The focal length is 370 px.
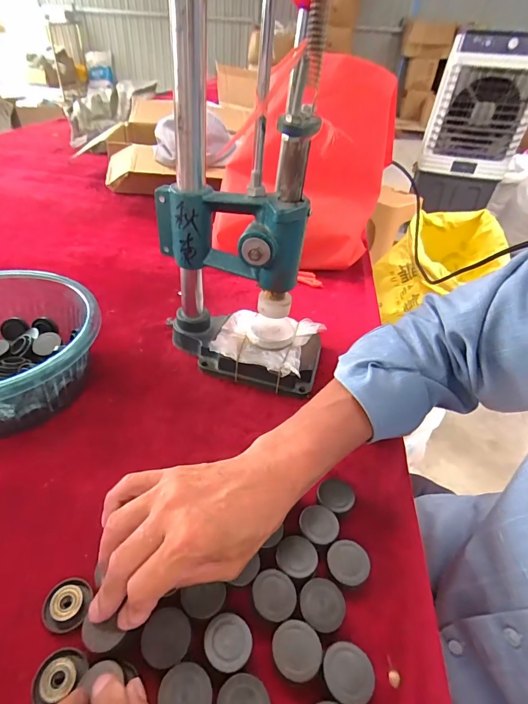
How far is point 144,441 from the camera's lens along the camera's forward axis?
377 millimetres

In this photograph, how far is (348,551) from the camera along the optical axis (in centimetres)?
30.1

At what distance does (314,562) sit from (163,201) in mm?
371

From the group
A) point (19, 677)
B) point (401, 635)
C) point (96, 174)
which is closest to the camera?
point (19, 677)

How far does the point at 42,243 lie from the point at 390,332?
0.650 meters

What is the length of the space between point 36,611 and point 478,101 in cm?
298.7

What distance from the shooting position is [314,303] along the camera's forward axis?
0.619 metres

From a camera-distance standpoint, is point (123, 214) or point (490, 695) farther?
point (123, 214)

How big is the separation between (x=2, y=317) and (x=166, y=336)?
208 mm

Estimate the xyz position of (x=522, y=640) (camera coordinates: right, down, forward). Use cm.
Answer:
(18.6, 20.9, 27.8)

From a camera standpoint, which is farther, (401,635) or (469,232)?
(469,232)

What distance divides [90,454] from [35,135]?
1.375 m

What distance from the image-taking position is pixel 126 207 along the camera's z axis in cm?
85.9

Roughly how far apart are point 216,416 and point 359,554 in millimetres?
196

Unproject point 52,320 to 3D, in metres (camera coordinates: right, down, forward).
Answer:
(-0.276, -0.040, 0.458)

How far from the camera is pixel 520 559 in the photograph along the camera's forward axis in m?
0.284

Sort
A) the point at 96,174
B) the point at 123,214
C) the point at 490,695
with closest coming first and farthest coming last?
the point at 490,695 → the point at 123,214 → the point at 96,174

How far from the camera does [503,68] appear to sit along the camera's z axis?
7.047 feet

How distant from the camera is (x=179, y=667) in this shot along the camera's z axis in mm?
232

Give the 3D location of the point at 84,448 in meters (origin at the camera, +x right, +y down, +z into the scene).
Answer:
(-0.180, 0.096, 0.353)

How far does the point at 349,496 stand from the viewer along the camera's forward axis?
344mm

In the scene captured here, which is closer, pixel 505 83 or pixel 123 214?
pixel 123 214

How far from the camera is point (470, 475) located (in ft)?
4.176
